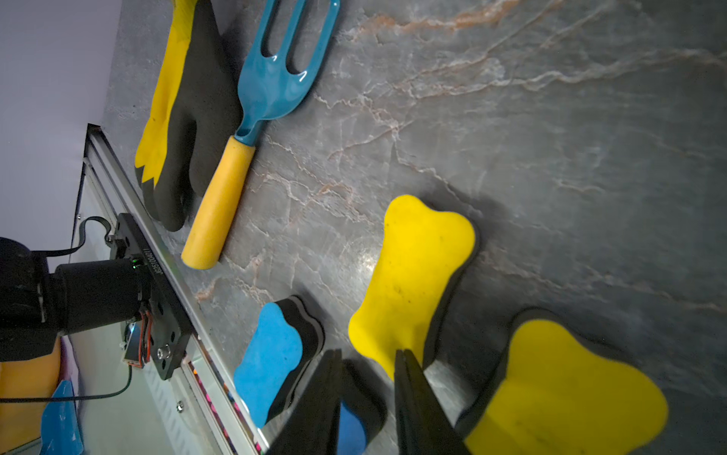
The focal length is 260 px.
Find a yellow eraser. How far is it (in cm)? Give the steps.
Position in the image: (417, 283)
Edge pixels: (380, 364), (439, 211)
Size in the image = √((439 - 380)² + (364 - 211)²) = 164 px
Actual size ≈ 6.5 cm
Distance from the camera = focal length × actual size / size in the image = 260 × 6.5 / 164 = 10.3 cm
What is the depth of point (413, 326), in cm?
10.0
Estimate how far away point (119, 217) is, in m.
0.320
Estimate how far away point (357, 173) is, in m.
0.142
